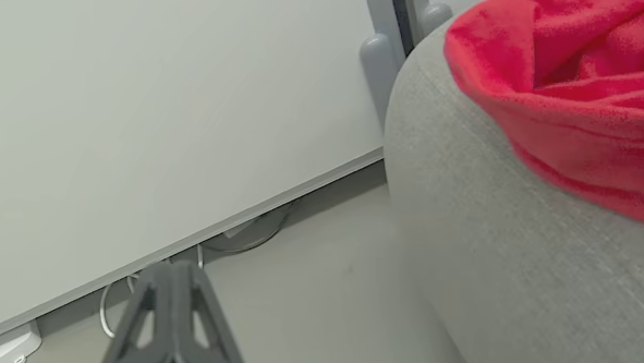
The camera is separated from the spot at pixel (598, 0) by 28.4 cm.
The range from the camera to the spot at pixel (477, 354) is 40.7 cm.
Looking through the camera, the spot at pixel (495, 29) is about 28.7 cm away.
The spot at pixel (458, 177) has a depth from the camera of 36.7 cm.
